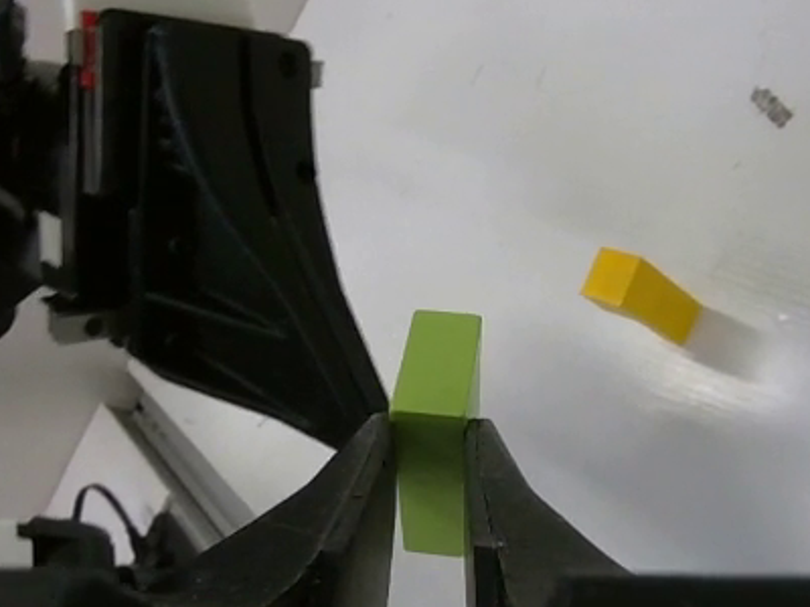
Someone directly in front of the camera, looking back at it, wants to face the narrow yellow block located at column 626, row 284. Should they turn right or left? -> left
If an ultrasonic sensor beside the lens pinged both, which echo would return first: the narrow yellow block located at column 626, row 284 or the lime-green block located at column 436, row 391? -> the lime-green block
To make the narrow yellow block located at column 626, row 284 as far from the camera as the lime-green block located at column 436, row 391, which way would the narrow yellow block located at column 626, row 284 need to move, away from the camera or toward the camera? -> toward the camera
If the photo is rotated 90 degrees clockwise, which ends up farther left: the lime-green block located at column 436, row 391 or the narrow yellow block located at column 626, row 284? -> the lime-green block
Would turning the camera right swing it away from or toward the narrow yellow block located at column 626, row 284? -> toward
